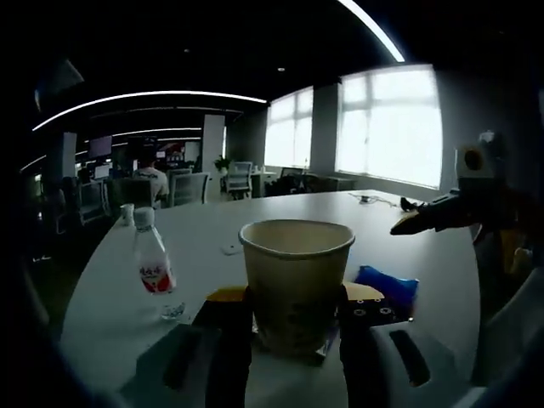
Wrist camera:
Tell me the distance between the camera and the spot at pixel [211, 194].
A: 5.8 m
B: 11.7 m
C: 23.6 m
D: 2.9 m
D: 2.9 m
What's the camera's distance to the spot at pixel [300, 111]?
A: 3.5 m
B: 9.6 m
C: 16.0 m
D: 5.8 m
A: 3.5 m
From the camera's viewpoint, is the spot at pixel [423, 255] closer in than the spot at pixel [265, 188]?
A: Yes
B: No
A: Yes
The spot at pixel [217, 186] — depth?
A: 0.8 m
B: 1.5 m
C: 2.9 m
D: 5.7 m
C: 2.9 m
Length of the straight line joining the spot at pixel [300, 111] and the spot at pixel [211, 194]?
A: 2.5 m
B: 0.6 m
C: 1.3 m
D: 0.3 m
A: 2.5 m
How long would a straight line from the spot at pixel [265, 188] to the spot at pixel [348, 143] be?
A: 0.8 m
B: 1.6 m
B: 1.6 m
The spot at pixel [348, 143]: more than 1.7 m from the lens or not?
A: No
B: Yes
B: Yes
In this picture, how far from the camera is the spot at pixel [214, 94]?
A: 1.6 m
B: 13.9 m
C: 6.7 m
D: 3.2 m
D: 3.2 m
